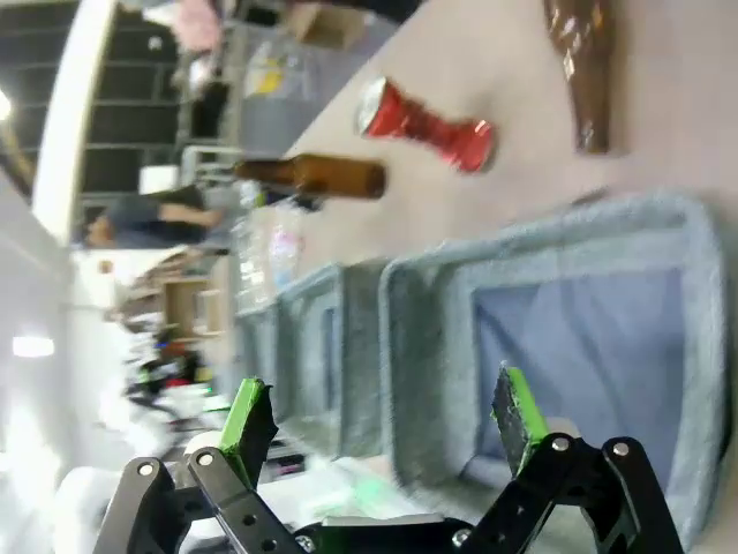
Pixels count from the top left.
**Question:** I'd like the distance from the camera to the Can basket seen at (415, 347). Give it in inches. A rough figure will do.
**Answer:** Around 16 inches.

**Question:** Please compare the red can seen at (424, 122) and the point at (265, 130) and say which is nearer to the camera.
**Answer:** The red can seen at (424, 122).

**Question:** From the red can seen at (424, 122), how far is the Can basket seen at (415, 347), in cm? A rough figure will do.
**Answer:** Around 21 centimetres.

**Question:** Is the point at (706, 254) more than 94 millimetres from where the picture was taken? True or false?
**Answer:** True.

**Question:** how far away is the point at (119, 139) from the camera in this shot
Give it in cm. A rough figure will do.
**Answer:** Around 478 centimetres.

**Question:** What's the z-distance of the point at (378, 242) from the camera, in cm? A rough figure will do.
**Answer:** Around 56 centimetres.

